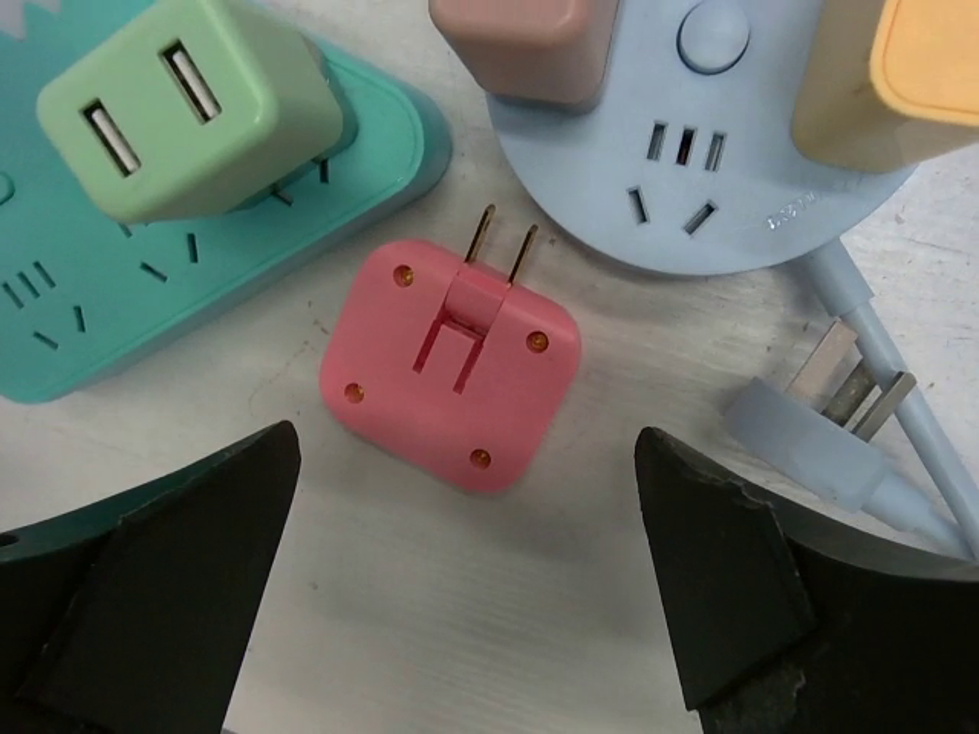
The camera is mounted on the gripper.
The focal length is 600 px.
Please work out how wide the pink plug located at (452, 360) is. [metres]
0.064 m
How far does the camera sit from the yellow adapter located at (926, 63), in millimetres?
83 mm
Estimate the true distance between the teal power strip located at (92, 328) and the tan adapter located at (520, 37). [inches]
5.5 in
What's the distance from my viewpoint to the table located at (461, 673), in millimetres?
195 mm
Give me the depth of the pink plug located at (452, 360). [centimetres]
16.1 cm
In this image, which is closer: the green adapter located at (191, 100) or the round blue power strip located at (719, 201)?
the green adapter
